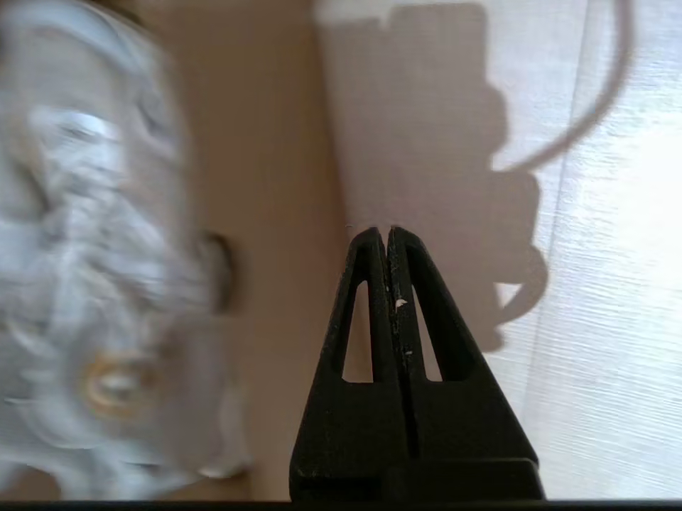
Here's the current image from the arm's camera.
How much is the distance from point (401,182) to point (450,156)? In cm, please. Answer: It's about 2.9 centimetres.
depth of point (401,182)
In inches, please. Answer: Point (401,182) sits about 9.7 inches away.
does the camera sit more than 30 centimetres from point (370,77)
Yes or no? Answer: No
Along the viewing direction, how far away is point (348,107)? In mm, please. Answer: I'd say 242 millimetres.
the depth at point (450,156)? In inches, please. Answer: That's 9.2 inches.
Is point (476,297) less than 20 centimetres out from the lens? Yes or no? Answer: No
